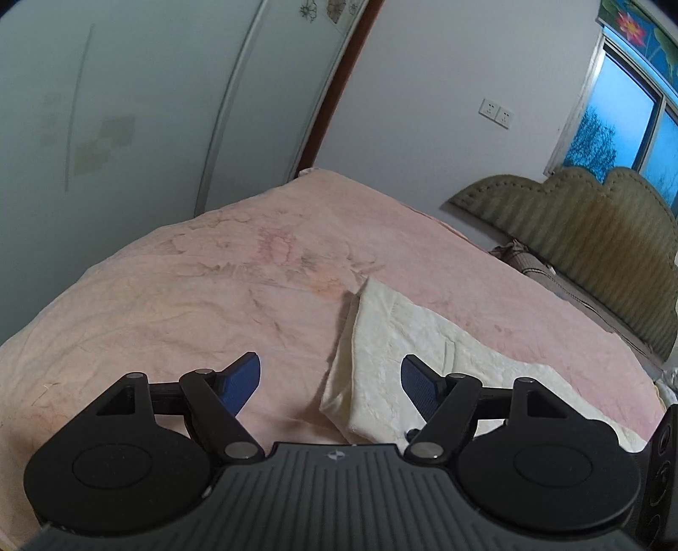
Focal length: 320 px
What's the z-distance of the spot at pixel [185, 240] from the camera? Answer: 31.0 centimeters.
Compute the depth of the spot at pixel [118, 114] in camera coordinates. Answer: 43.1 centimeters.
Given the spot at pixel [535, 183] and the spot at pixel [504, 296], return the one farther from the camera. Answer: The spot at pixel [535, 183].
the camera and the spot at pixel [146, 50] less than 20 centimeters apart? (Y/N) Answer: N.
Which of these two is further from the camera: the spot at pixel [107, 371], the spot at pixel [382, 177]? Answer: The spot at pixel [382, 177].
